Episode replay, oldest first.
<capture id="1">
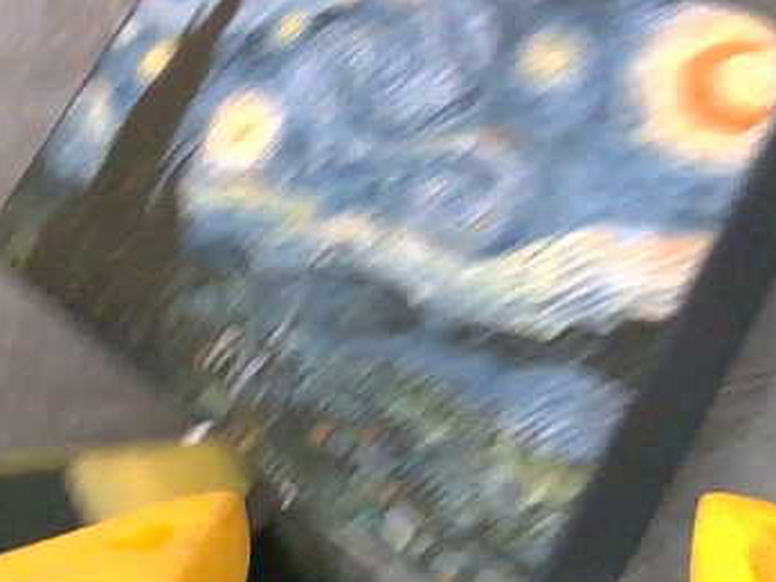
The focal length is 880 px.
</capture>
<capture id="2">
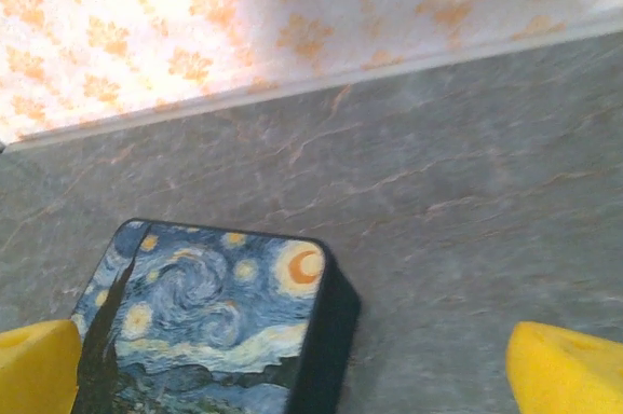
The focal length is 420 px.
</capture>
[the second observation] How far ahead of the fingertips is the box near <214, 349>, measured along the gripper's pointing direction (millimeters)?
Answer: 97
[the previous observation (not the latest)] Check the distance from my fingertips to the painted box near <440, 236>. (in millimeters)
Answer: 91
